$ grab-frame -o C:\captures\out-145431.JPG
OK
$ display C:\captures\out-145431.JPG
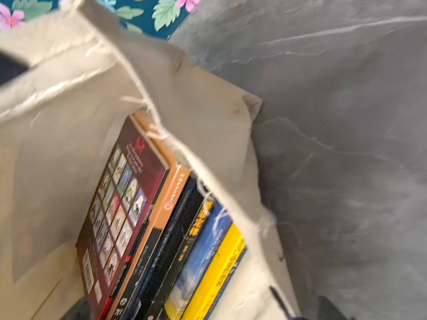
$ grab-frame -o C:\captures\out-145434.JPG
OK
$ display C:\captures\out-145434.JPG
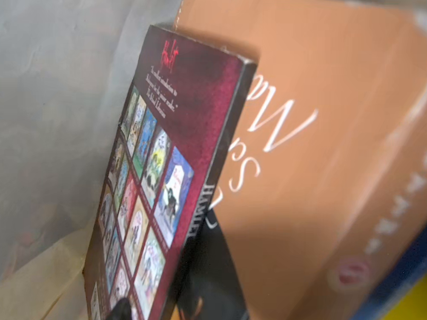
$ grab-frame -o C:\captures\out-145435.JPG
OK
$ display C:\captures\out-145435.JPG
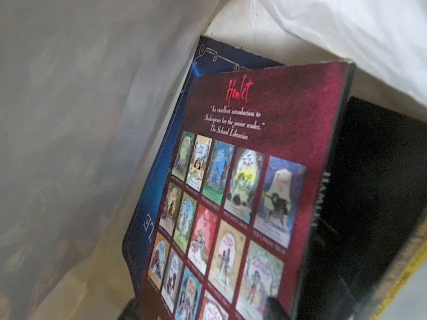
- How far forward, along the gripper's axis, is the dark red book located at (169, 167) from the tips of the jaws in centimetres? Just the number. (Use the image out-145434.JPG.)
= 3.0
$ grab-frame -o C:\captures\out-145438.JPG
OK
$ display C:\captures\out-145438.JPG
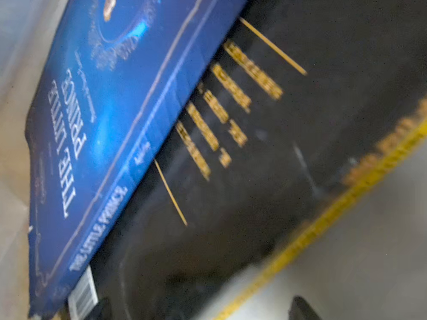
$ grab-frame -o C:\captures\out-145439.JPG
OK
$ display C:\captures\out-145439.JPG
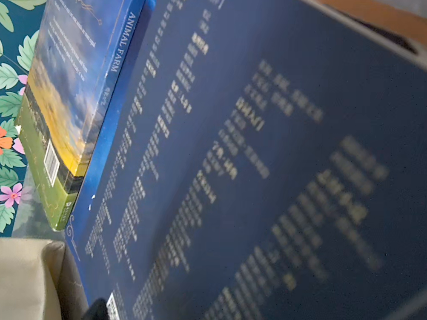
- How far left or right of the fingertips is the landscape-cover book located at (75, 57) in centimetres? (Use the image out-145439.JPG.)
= left: 8.1
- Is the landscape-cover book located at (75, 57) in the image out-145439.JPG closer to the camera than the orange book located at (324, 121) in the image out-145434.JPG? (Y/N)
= N
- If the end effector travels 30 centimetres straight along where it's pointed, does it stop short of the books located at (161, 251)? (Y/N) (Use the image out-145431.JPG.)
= N
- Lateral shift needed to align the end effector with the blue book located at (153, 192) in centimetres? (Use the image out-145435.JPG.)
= left: 3.2
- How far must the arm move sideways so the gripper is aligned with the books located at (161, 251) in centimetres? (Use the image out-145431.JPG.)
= left: 3.2
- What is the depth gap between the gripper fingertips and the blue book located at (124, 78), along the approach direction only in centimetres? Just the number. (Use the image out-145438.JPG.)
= 5.4
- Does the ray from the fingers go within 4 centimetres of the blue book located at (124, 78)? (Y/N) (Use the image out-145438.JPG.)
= N
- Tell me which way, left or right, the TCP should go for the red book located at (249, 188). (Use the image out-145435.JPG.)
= right
